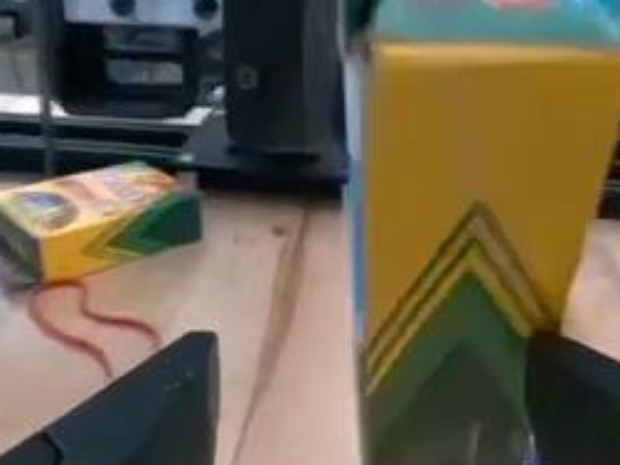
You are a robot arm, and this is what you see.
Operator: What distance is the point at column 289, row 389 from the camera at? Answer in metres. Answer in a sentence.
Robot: The point at column 289, row 389 has a depth from the camera of 0.334 metres.
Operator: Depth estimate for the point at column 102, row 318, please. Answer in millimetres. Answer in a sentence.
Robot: Seen from the camera, the point at column 102, row 318 lies at a depth of 376 millimetres.
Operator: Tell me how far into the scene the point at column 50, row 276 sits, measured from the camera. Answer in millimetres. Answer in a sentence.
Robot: The camera sees the point at column 50, row 276 at a depth of 402 millimetres.
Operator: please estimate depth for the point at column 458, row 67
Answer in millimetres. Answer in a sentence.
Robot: Along the camera's viewing axis, the point at column 458, row 67 is 77 millimetres out.
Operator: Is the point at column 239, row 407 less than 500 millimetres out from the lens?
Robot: yes
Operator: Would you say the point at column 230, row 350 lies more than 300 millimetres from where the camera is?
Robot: yes
